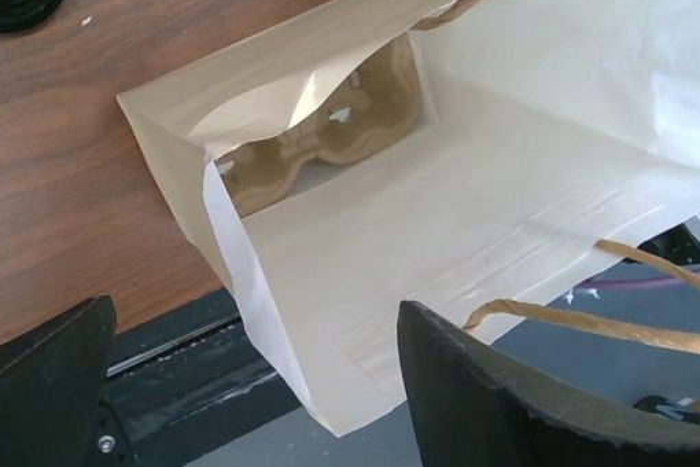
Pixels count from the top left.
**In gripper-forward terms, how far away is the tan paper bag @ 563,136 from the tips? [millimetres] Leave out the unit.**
151

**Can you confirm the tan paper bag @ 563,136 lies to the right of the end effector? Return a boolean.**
true

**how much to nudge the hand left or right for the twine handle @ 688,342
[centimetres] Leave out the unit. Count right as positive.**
9.9

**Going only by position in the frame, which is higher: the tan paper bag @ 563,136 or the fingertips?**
the tan paper bag @ 563,136

